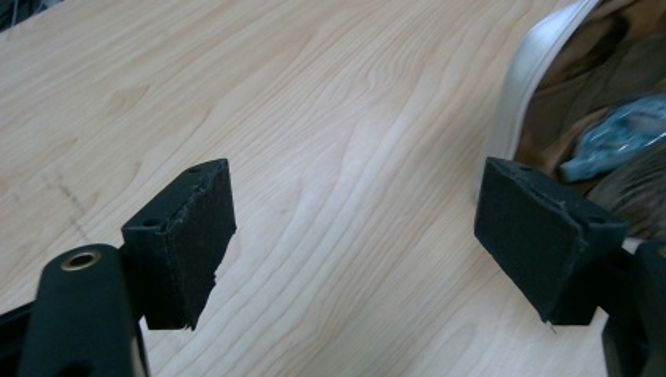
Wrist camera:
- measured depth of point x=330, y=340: 0.18 m
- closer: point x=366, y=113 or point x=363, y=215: point x=363, y=215
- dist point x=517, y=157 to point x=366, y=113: 0.12 m
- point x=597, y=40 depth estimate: 0.15 m
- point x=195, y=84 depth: 0.28 m
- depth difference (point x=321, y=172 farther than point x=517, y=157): 0.07 m
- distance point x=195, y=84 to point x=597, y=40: 0.26 m
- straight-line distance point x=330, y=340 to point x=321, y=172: 0.10 m
